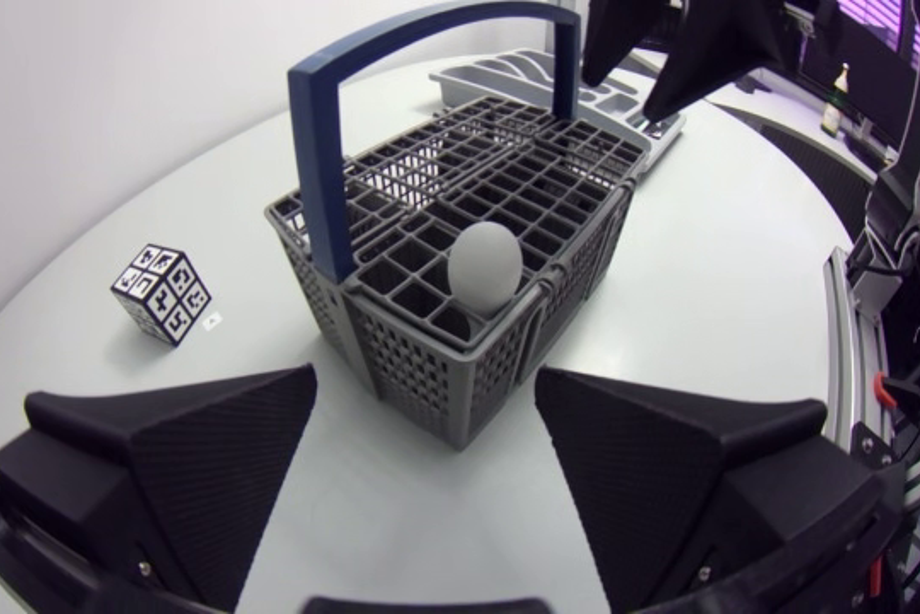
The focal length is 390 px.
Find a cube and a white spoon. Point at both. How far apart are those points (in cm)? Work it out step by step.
Cube: at (166, 292), depth ≈ 26.5 cm
White spoon: at (486, 270), depth ≈ 13.3 cm
Gap in the image plane ≈ 23.4 cm
Depth gap = 26.5 - 13.3 = 13.2 cm
Total distance = √(gap in the image plane² + depth gap²) = √(23.4² + 13.2²) = 26.9 cm
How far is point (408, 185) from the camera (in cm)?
20.3
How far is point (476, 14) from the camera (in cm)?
13.9
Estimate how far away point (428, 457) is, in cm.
22.0
